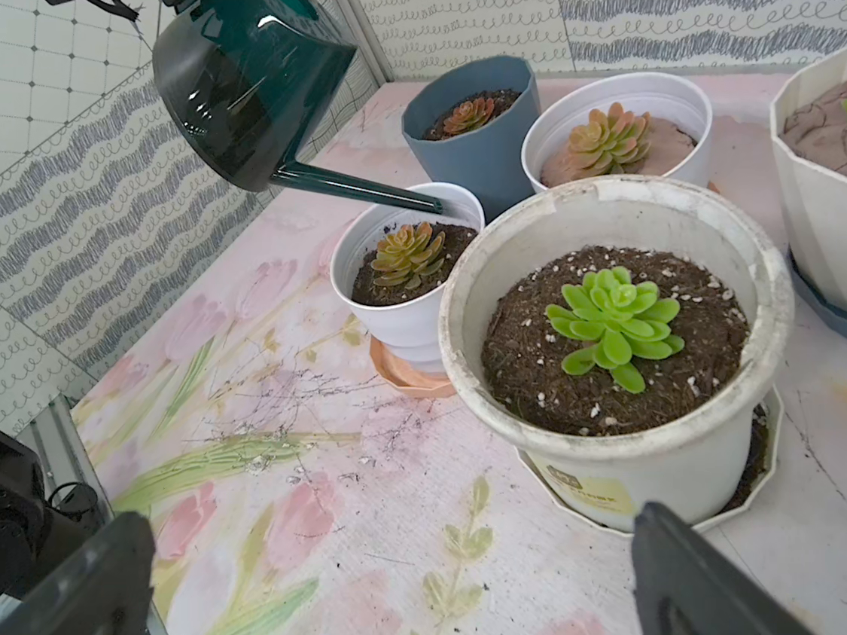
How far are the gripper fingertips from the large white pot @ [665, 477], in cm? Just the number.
19.9
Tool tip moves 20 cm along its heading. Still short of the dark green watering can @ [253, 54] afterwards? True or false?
true
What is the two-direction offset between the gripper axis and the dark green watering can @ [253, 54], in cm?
left by 10.9 and up by 3.3
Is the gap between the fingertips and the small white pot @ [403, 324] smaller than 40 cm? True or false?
true
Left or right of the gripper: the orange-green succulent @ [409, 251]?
right
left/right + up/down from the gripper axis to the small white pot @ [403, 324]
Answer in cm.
right by 1.2 and down by 12.6
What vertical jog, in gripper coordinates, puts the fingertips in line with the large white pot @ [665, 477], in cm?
down by 10.9
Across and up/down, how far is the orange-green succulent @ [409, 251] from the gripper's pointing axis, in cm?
right by 1.7 and down by 9.9
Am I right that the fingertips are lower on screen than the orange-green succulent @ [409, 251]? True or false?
true
